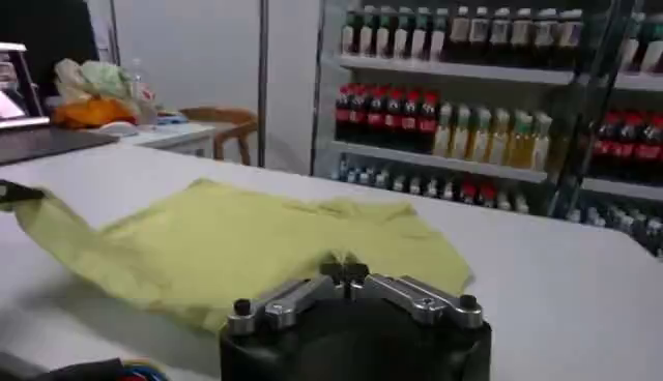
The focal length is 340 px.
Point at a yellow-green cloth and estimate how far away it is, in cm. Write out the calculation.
Pixel: (224, 239)
Edge pixels: (68, 267), (442, 236)
Size in pixels = √((442 − 68)² + (267 − 236)²) = 375 px
Physical size ≈ 49.4 cm
Distance from the camera = focal length × physical size ÷ size in pixels = 340 × 49.4 ÷ 375 = 44.8 cm
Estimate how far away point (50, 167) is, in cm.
74.4
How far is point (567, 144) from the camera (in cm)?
116.7
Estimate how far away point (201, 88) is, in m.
2.357
